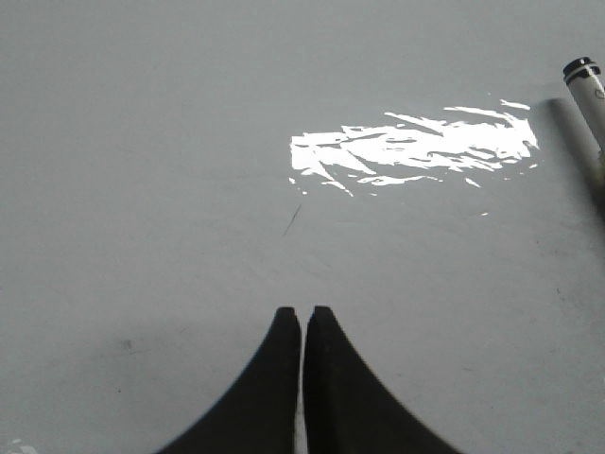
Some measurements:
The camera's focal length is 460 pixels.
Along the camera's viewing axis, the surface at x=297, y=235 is 20.4 cm out.
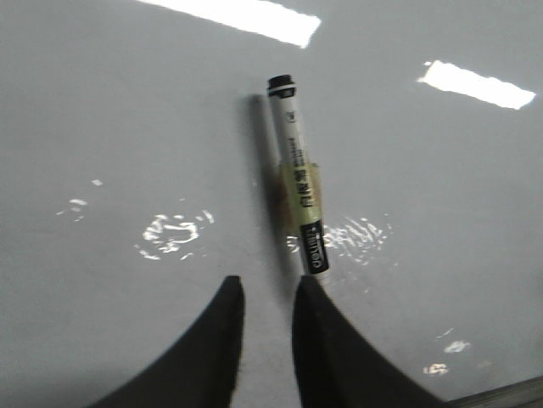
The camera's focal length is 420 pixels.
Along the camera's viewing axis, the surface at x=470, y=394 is 33.3 cm out.
